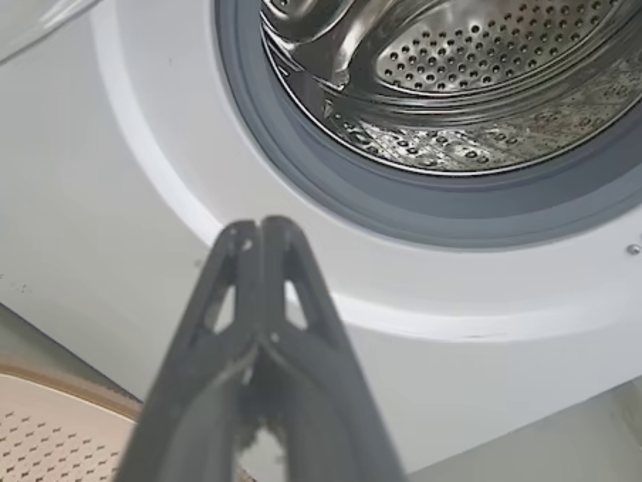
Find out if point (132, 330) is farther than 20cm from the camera Yes
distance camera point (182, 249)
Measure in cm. 54.1cm
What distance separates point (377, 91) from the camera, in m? 0.855m
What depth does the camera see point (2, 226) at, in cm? 55.0cm
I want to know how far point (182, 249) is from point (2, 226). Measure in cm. 15.1cm
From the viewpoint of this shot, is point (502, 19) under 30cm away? No
